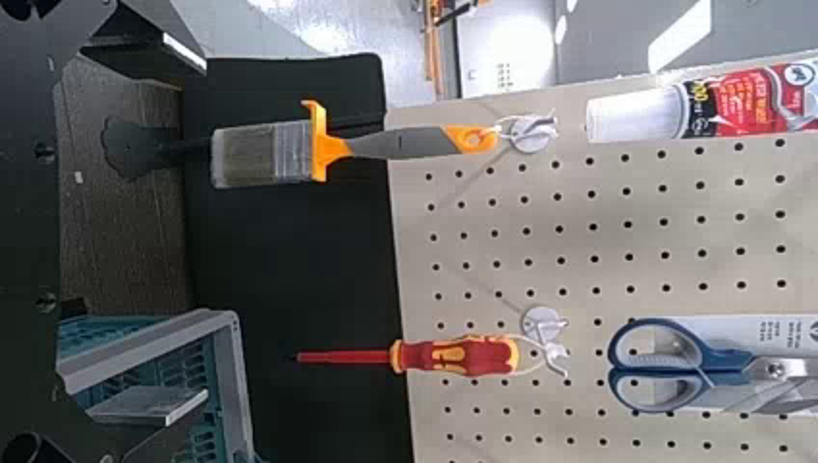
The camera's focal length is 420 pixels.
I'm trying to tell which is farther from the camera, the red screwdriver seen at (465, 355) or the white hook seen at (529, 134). The white hook.
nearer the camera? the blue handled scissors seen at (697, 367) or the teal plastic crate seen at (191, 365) The blue handled scissors.
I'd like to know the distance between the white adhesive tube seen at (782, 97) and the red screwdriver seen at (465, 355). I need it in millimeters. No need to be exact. About 260 mm.
